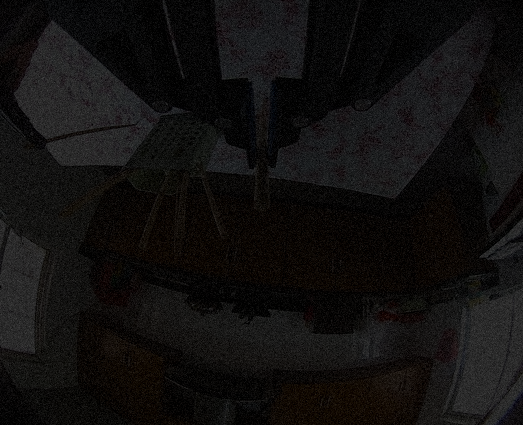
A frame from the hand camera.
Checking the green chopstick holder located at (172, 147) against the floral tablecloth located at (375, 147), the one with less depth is the green chopstick holder.
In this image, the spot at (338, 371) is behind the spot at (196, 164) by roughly 1.09 m.
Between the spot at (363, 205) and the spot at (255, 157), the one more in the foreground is the spot at (255, 157).
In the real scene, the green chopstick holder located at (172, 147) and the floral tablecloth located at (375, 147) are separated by 0.36 m, point to point.
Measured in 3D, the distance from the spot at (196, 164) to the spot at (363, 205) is 1.63 m.
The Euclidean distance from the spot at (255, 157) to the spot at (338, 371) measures 2.11 m.
